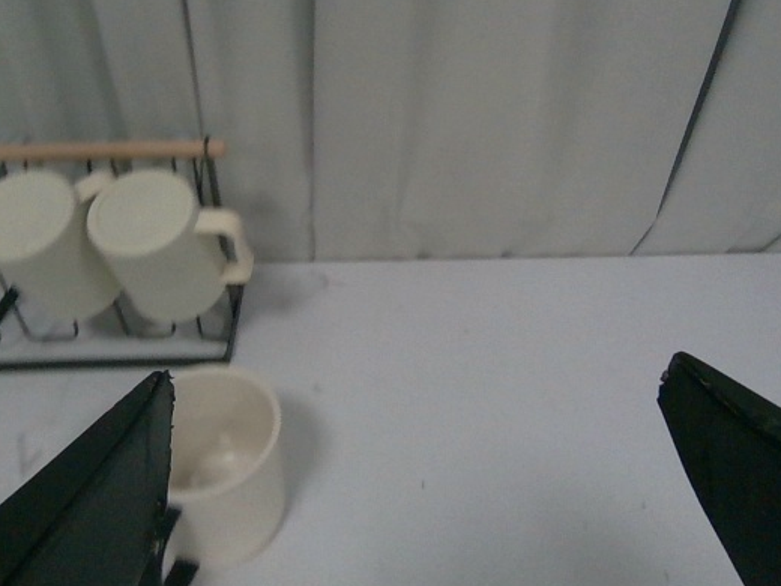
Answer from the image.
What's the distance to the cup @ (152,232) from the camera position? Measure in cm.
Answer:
40.0 centimeters
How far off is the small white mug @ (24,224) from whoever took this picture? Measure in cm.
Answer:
40.1 centimeters
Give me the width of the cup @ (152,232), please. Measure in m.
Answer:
0.083 meters
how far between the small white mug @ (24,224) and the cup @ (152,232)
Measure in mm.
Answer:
87 millimeters
